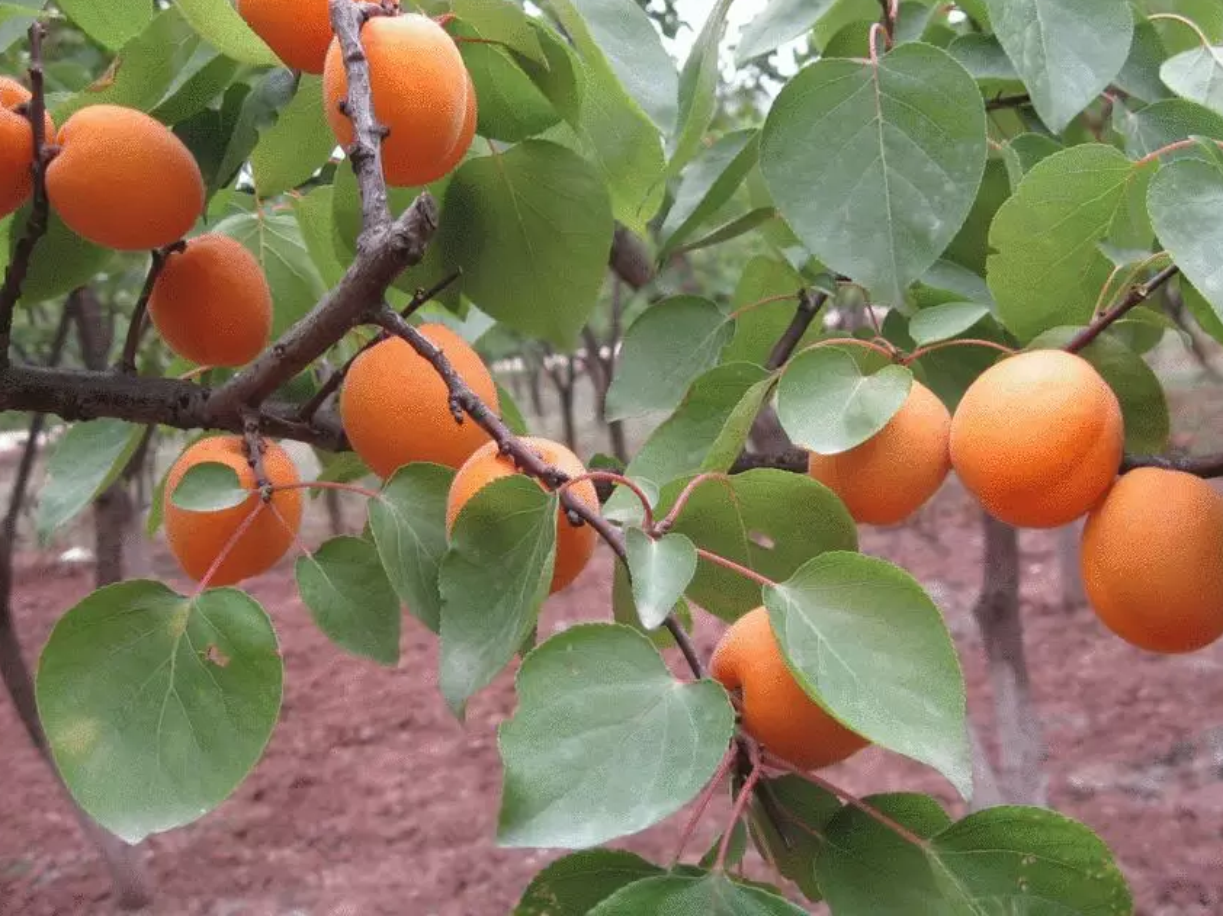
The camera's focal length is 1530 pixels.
Q: would the green leaf at <157, 703> be more than 52mm across
Yes or no?
A: Yes.
Q: Looking at the picture, what's the actual width of the thin twig at <35, 209>?
A: Approx. 5mm.
Q: The thin twig at <35, 209> length?
A: Approx. 93mm.
